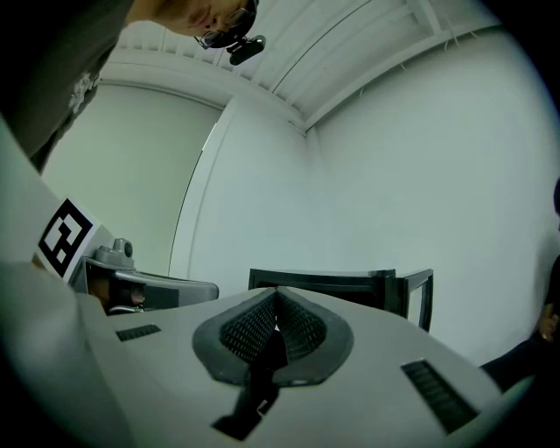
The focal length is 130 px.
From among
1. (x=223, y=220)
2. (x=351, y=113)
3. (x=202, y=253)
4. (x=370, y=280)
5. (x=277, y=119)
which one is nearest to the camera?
(x=370, y=280)

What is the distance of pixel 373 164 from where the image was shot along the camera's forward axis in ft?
2.859

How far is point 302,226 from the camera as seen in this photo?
3.698 ft

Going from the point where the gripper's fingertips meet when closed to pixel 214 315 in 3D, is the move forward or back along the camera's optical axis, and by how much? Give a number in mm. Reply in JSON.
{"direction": "back", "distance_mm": 47}

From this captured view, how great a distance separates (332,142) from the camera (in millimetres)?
1250

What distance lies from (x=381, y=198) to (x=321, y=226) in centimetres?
53.7

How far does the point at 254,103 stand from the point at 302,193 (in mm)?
1191

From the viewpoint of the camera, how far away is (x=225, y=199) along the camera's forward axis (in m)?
0.809

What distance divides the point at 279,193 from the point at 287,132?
876 mm

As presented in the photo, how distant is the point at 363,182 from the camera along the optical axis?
3.029 ft

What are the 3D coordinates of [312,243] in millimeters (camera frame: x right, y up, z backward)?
(298, -192, -1146)

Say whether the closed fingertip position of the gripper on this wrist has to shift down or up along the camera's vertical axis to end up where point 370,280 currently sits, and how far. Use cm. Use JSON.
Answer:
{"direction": "down", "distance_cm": 7.3}

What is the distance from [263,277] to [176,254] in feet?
1.683

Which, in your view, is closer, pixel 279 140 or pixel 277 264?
pixel 277 264

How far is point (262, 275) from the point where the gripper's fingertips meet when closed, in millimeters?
298

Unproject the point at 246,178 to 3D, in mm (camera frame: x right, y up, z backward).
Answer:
(-239, 321, -935)

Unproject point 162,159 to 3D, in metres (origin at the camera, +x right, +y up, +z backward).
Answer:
(-0.875, 0.468, -0.757)

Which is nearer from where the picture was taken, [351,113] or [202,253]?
[202,253]

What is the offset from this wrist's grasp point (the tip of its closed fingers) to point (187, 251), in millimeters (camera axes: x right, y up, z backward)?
(-467, -101, -500)

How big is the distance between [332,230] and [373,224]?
329 mm

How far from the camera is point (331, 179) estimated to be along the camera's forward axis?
1183mm

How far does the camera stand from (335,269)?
97.4 centimetres

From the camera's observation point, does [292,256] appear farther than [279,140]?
No

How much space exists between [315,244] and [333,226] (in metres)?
0.230

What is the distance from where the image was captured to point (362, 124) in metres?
0.966

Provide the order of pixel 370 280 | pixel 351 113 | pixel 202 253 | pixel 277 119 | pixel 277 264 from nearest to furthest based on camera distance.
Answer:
pixel 370 280 → pixel 202 253 → pixel 277 264 → pixel 351 113 → pixel 277 119

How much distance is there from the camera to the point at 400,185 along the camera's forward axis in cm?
69.4
